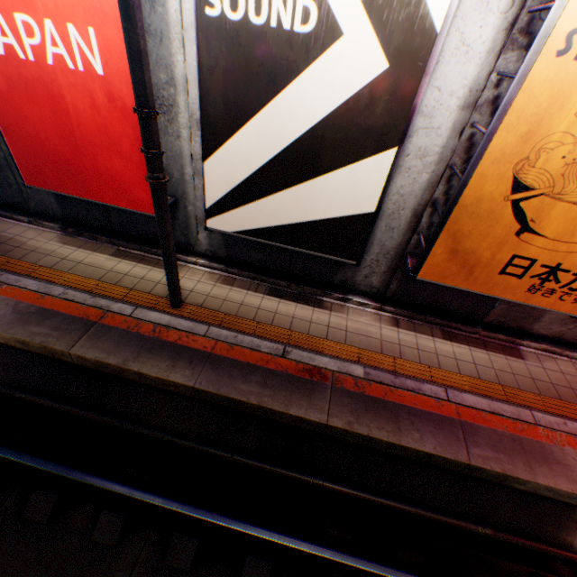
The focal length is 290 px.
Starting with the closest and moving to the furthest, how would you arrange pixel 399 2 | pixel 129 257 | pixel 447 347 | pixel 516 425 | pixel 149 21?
pixel 399 2 → pixel 149 21 → pixel 516 425 → pixel 447 347 → pixel 129 257

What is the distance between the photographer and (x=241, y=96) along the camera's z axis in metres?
3.64

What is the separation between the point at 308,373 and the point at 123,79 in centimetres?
492

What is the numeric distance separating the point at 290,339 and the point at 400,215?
2.83 metres

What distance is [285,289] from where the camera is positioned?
20.1 feet

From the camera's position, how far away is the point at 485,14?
3242mm

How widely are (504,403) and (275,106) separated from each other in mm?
5707

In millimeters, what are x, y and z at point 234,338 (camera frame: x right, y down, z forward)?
(-926, 864, 4980)

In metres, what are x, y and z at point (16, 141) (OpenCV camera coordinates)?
(-4.45, -2.40, 4.73)

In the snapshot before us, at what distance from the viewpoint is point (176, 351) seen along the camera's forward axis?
15.2 ft

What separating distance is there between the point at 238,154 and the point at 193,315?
9.28 feet

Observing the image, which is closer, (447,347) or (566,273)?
(566,273)

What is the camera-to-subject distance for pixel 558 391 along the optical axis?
5090 millimetres

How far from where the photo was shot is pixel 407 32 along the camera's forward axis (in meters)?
2.97

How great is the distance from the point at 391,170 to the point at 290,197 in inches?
56.9

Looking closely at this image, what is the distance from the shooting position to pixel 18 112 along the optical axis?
4398 mm

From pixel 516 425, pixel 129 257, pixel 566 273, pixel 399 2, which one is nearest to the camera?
pixel 399 2

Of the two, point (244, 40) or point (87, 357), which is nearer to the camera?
point (244, 40)

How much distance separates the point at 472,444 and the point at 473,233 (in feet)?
9.95

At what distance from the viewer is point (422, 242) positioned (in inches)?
184

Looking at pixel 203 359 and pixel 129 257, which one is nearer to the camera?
pixel 203 359

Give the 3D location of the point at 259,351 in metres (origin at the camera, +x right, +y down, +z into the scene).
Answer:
(-0.49, 1.06, 4.87)

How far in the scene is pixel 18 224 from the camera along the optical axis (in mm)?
6543
